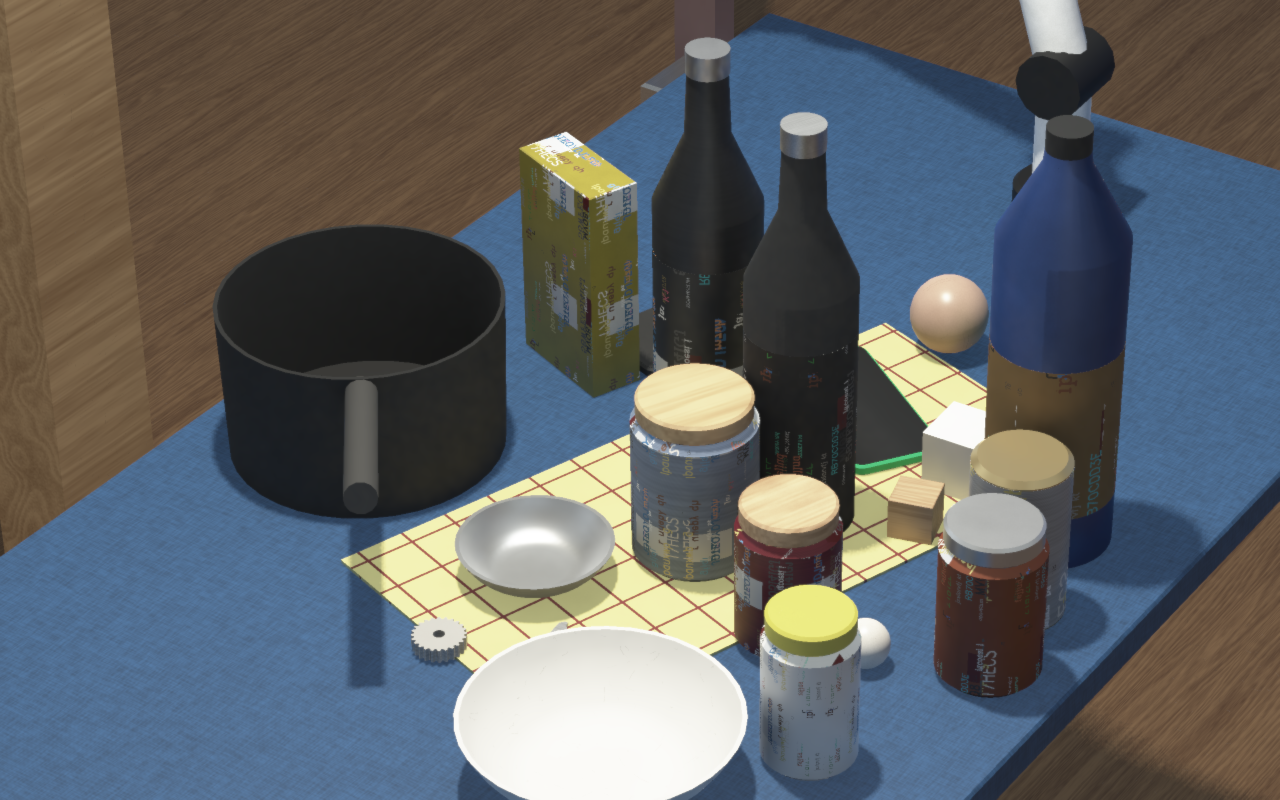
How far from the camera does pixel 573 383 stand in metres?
2.625

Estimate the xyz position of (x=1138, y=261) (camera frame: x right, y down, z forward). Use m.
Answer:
(0.374, -0.104, 2.755)

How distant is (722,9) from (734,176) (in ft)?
6.919

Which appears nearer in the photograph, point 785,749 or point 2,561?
point 785,749

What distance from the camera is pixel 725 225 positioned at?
2437 mm

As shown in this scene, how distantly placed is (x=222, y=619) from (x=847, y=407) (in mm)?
432

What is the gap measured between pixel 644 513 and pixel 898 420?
0.246 m

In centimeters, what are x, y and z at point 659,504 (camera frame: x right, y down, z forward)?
(1.3, 6.8, 238.7)

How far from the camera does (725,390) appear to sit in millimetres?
2386

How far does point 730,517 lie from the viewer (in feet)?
7.850

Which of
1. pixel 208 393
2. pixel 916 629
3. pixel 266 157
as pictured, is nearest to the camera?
pixel 916 629

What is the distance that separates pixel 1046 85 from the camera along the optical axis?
2715 mm

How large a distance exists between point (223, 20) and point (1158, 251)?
2.517 m

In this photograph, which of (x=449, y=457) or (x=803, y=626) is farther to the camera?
(x=449, y=457)

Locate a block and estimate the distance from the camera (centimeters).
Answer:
(915, 510), 244.0 centimeters

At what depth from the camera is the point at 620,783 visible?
7.358ft

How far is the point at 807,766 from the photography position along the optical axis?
2.239 metres

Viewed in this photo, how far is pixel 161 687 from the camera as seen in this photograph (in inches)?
92.05
